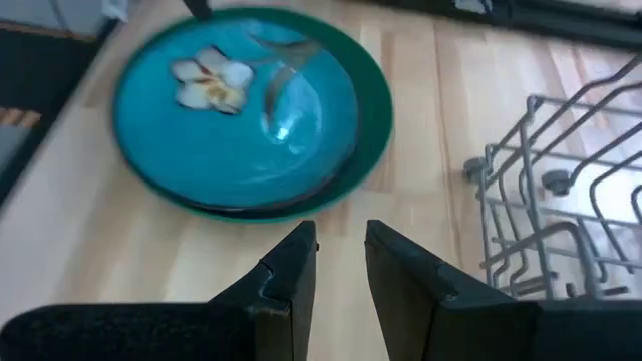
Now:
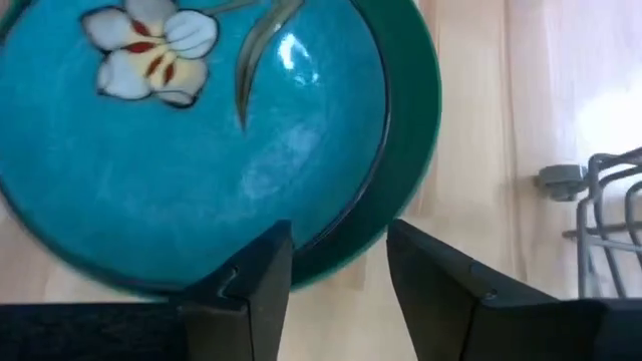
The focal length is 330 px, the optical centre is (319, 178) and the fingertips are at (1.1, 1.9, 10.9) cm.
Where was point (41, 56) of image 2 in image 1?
[145, 83]
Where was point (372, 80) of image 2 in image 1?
[352, 104]
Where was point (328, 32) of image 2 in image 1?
[324, 78]
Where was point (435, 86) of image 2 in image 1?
[390, 110]
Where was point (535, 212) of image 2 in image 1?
[463, 191]
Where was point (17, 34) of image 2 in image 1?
[132, 72]
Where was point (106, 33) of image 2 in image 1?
[183, 72]
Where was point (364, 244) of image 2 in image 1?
[345, 191]
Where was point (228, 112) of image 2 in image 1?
[259, 120]
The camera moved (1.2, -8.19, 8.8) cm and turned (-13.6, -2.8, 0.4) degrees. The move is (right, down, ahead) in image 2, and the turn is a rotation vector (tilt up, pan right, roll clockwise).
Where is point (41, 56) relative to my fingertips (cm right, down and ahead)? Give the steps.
Same point in image 1: (145, 83)
Lens distortion: small
Corrected for the turn = (145, 83) rotated by (13.6, 2.8, -0.4) degrees = (148, -5)
Parallax in x = 148 - 41 = 107 px
Pixels from centre = 148 - 319 = -171 px
Depth = (focal length * move right - pixels from centre * move ahead) / parallax = (330 * 1.2 - (-171) * 8.8) / 107 = (396 - (-1504.8)) / 107 = 1900.8 / 107 = 17.8 cm
Right of the camera ~ -15.2 cm
Down from the camera ~ -6.6 cm
Offset = (right, down, depth) - fingertips = (-15.2, -6.6, 17.8) - (1.1, 1.9, 10.9) = (-16.3, -8.5, 6.9) cm
Would the fingertips close on that exact spot? no
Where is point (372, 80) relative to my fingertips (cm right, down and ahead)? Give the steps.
Same point in image 1: (352, 104)
Lens distortion: small
Corrected for the turn = (352, 104) rotated by (13.6, 2.8, -0.4) degrees = (371, 14)
Parallax in y = 14 - 80 = -66 px
Pixels from centre = 14 - 178 = -164 px
Depth = (focal length * move down - pixels from centre * move ahead) / parallax = (330 * (-8.19) - (-164) * 8.8) / (-66) = (-2702.7 - (-1443.2)) / (-66) = -1259.5 / (-66) = 19.1 cm
Right of the camera = (x - centre x) * depth / focal length = (372 - 319) * 19.1 / 330 = 3.1 cm
Down from the camera = (y - centre y) * depth / focal length = (80 - 178) * 19.1 / 330 = -5.7 cm
Offset = (right, down, depth) - fingertips = (3.1, -5.7, 19.1) - (1.1, 1.9, 10.9) = (2.0, -7.6, 8.2) cm
Would the fingertips close on that exact spot? no
